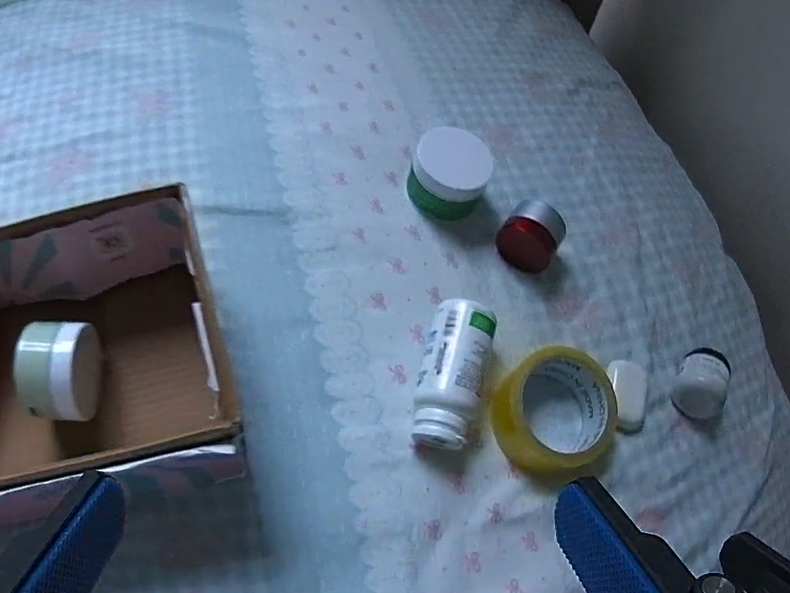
If the cardboard box at pixel (117, 264) were picked up and set down at the white pill bottle at pixel (459, 339), it would have traveled across the image to the right.
Vertical direction of the tape roll at pixel (552, 411) from the cardboard box at pixel (117, 264) in the frame: down
Taking the tape roll at pixel (552, 411) as reference, the cardboard box at pixel (117, 264) appears on the left side in the photo.
